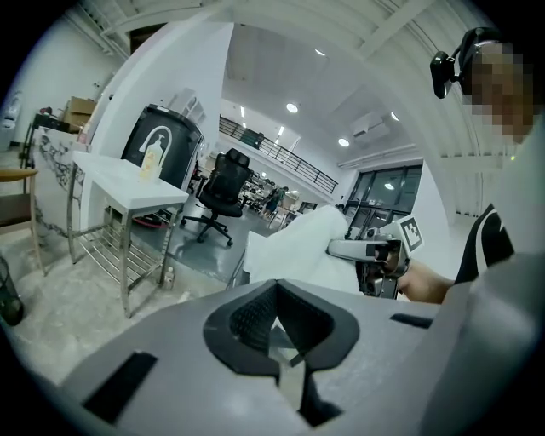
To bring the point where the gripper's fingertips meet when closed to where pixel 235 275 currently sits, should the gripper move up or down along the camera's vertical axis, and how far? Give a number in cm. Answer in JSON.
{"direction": "down", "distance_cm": 35.9}

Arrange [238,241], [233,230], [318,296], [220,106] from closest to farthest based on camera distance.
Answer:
1. [318,296]
2. [238,241]
3. [233,230]
4. [220,106]

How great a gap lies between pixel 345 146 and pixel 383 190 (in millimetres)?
2911

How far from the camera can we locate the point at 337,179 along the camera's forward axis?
6691mm

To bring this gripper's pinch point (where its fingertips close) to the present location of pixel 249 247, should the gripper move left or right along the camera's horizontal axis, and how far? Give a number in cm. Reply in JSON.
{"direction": "left", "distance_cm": 12.2}

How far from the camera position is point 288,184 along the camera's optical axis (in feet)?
21.478

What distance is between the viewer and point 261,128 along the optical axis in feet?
19.479

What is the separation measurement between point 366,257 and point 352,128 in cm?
630.2

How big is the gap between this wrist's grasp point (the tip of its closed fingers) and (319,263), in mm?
89

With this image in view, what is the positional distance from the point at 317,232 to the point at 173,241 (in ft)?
4.205

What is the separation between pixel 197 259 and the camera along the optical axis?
38.36 inches

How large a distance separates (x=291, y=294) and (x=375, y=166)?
22.065 ft

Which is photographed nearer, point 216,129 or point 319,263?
point 319,263

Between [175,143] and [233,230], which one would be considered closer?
[175,143]

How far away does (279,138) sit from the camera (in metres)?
6.207

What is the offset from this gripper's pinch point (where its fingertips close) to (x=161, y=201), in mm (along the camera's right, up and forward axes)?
(-565, 126, 405)

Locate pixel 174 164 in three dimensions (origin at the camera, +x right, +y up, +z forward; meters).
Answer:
(-0.898, 0.465, 0.952)

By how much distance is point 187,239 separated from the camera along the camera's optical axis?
1.154 meters

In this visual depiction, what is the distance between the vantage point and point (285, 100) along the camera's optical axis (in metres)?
4.560

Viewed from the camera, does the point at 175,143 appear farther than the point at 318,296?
Yes

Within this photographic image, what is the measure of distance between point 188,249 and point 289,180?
609.7cm

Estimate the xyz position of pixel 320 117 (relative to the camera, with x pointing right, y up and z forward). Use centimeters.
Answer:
(215.3, 456.6, 494.2)

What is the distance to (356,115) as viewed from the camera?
150.44 inches

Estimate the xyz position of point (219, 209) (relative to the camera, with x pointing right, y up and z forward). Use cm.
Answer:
(-58.5, 6.6, 131.1)

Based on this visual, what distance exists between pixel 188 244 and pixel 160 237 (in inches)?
10.59

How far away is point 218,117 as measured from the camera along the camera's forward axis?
322.7 centimetres

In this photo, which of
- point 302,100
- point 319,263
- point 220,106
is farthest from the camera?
point 302,100
